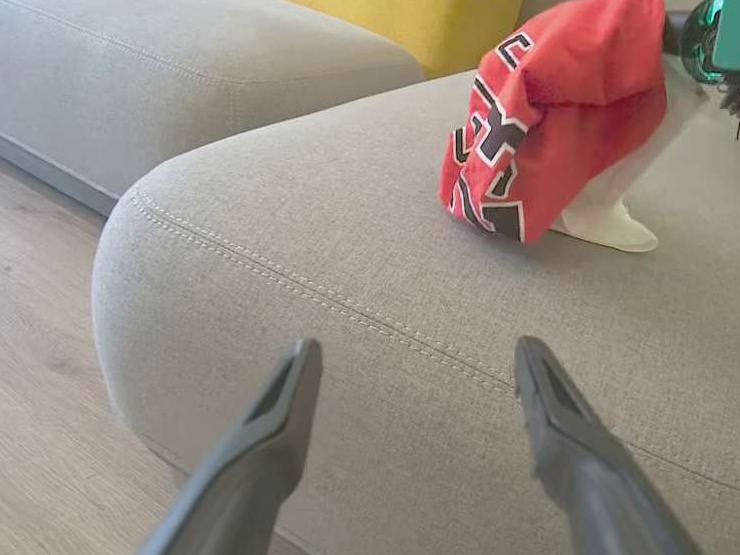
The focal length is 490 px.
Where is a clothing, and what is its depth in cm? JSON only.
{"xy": [569, 82], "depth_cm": 26.4}
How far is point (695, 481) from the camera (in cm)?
25.1
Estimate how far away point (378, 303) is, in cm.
29.7
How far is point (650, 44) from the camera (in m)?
0.262
